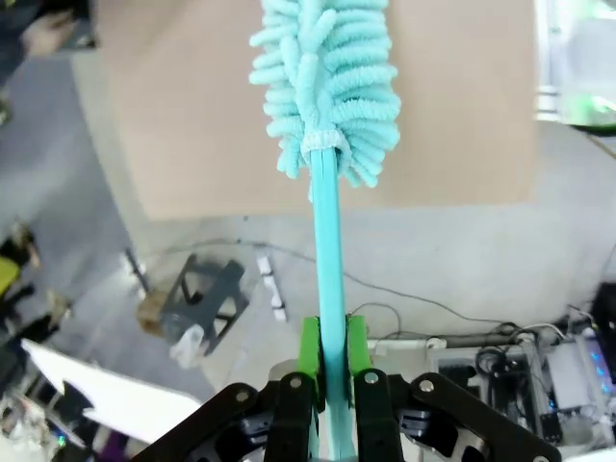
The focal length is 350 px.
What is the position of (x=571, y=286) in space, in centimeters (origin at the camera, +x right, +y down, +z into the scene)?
(129.1, 24.3, 140.2)

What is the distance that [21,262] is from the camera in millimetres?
2158

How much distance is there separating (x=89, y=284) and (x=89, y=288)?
0.165 feet

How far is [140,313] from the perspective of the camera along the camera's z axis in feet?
6.497

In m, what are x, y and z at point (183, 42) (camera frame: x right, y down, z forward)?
(-0.171, -0.257, 0.391)

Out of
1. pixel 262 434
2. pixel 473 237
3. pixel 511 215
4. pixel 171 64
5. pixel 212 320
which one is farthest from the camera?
pixel 212 320

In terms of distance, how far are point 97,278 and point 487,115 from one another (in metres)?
2.604

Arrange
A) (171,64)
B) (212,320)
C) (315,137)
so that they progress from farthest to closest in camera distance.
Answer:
(212,320) > (171,64) > (315,137)

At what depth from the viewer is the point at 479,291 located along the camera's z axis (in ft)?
5.059

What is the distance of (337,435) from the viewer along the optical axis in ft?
0.407

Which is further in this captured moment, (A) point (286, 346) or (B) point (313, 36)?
(A) point (286, 346)

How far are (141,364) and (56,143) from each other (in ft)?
6.727

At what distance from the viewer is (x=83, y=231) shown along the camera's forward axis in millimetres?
1976

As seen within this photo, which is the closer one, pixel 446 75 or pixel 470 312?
pixel 446 75

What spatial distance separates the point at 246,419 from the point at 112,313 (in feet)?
9.386

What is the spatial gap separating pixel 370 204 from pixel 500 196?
0.582 ft

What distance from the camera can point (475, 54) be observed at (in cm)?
32.8

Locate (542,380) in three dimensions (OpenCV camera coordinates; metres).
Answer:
(1.143, 0.712, 1.376)

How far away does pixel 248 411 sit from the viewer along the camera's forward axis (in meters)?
0.094

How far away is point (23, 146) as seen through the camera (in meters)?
1.690

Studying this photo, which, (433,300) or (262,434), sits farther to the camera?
(433,300)

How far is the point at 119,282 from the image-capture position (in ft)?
7.077

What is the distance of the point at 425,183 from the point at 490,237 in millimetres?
1141
